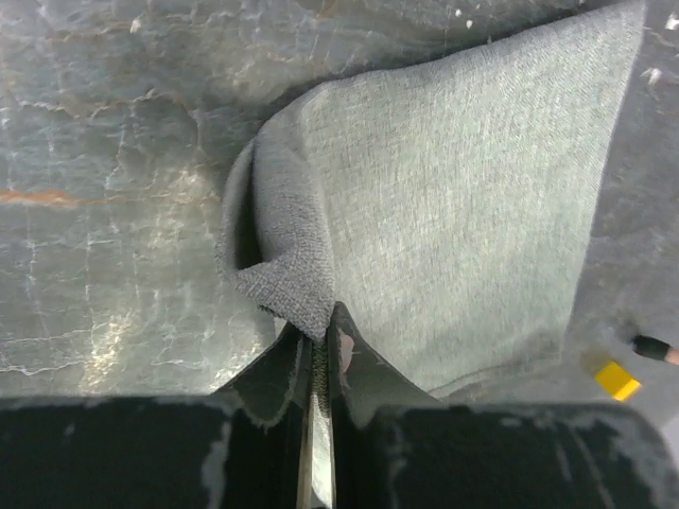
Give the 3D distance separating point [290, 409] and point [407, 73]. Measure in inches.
That's roughly 5.9in.

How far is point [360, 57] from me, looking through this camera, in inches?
6.7in.

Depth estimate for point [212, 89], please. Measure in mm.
155mm or so.

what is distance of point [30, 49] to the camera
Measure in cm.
Somewhere near 12.8cm.

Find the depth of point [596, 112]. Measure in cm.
Point [596, 112] sits about 22.4cm away.

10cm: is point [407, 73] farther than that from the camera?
Yes

